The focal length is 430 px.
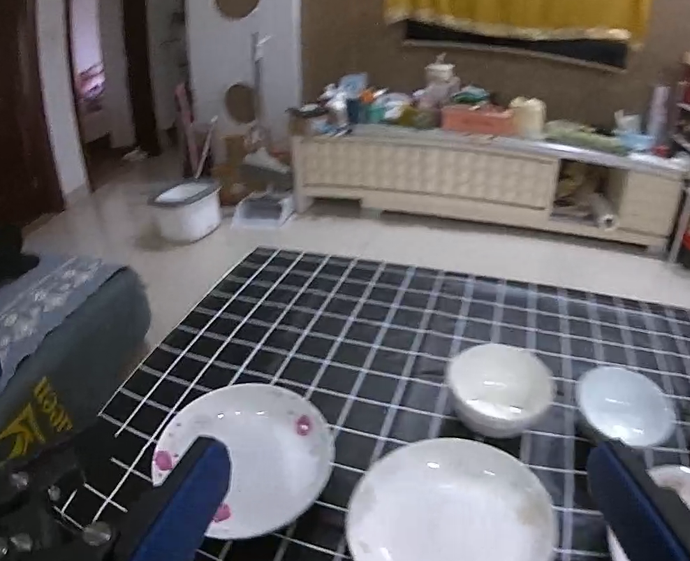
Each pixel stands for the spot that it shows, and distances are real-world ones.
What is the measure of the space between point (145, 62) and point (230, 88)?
1637mm

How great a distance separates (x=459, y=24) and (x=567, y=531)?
193.0 centimetres

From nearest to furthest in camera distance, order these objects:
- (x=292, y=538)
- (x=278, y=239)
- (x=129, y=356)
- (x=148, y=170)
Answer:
(x=292, y=538) < (x=129, y=356) < (x=278, y=239) < (x=148, y=170)

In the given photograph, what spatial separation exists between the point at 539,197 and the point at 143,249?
178.5cm

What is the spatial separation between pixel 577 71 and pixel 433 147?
80.9cm

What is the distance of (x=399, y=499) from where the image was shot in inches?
13.82

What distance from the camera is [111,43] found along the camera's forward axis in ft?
10.182

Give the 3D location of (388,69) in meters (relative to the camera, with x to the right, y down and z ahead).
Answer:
(0.181, -1.037, 1.906)

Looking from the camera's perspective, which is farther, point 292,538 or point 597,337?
point 597,337

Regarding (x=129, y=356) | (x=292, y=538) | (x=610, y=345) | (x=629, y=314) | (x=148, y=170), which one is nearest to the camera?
(x=292, y=538)

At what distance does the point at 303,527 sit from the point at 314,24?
219.1cm

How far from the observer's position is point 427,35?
1.706m

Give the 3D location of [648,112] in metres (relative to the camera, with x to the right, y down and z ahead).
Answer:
(1.393, -0.851, 1.539)

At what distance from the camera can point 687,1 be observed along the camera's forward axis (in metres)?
1.172

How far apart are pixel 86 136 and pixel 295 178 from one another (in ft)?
11.027

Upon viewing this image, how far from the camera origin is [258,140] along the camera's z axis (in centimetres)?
196.4

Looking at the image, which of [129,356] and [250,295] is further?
[129,356]

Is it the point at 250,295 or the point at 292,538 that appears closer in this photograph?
the point at 292,538

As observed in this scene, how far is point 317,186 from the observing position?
1952 millimetres

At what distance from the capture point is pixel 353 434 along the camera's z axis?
1.431ft

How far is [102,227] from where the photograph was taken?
217.8cm

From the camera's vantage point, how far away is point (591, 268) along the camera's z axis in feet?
4.905

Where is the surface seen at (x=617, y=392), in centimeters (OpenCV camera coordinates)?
(30.9, 12.5, 40.4)
